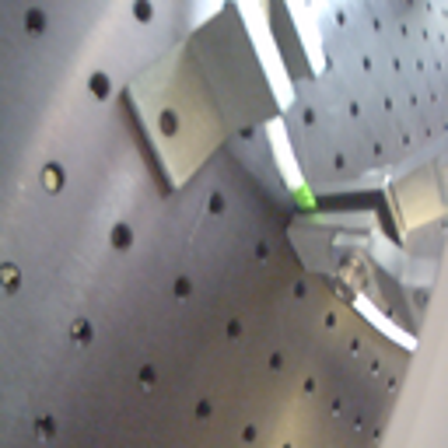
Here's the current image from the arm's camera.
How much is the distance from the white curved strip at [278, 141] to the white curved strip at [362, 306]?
around 86 millimeters
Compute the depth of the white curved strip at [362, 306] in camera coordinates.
around 174 millimeters
